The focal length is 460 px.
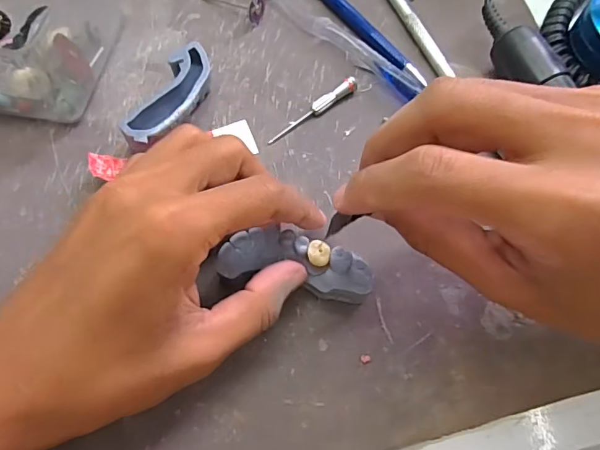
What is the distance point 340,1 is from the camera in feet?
0.919

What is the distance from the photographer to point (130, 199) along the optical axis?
162 millimetres

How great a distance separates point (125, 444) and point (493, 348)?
167mm

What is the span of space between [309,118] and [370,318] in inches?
4.51

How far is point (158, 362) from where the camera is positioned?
16.5 centimetres

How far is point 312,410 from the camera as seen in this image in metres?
0.199

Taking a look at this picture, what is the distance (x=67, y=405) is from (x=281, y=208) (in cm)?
10.3

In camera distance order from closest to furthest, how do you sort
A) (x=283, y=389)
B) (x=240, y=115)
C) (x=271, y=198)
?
(x=271, y=198)
(x=283, y=389)
(x=240, y=115)

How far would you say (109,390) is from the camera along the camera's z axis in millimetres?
159

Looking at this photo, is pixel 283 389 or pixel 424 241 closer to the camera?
pixel 424 241

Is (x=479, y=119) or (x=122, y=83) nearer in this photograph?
(x=479, y=119)

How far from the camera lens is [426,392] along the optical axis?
0.668ft

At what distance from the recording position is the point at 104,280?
153 millimetres

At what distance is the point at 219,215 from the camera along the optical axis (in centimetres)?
16.5

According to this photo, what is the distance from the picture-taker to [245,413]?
0.199 meters

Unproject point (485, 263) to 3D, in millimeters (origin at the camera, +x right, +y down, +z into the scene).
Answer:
(65, 14, 161)

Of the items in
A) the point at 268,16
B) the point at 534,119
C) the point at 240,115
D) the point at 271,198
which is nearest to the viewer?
the point at 534,119

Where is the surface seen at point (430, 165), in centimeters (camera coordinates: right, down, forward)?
(3.8, -1.7, 13.3)

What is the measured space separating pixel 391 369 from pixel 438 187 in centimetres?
10.6

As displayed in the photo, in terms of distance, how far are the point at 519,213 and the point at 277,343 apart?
4.87 inches

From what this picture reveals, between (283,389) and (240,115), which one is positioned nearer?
(283,389)

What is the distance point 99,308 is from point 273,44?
191 mm

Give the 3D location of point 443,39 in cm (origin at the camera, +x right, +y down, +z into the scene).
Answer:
(8.8, -11.3, 28.0)
